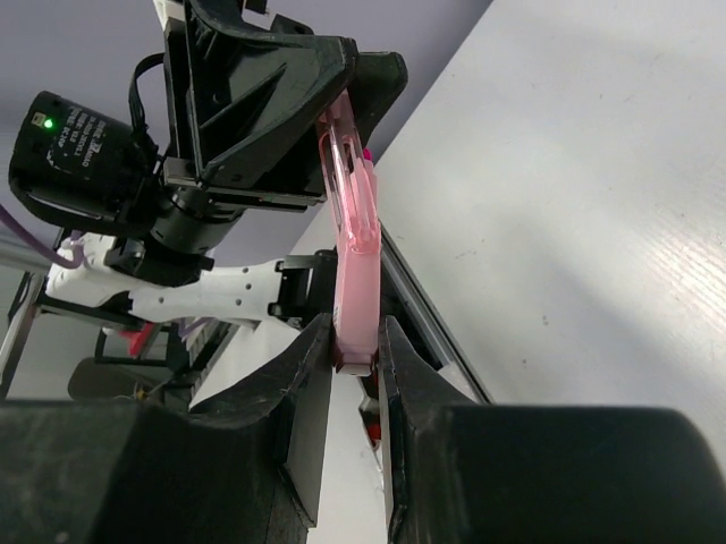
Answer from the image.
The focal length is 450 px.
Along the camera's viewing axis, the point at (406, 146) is 64.1 cm out.
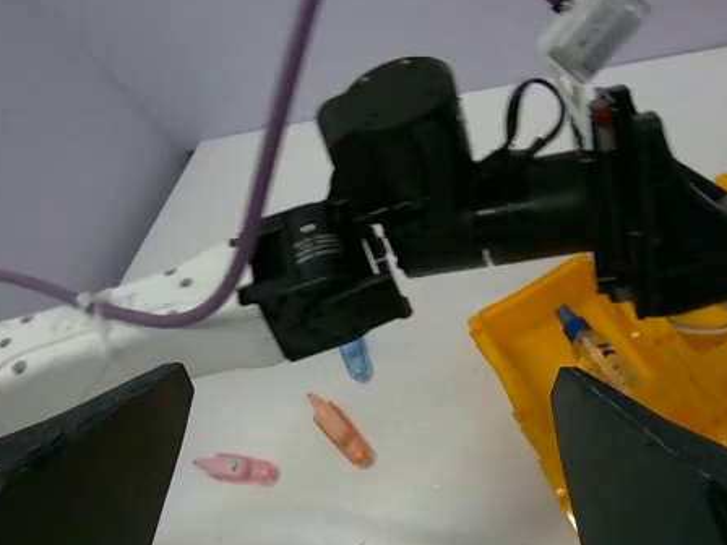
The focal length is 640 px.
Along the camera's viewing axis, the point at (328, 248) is 33.7 cm out.
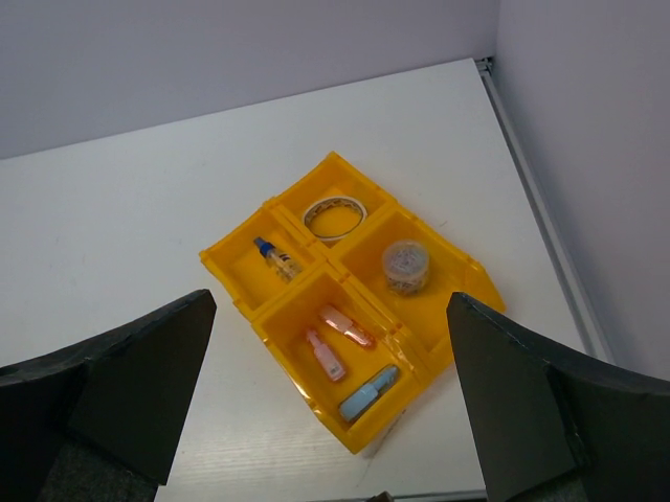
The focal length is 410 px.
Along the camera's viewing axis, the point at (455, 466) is 43.6 cm out.
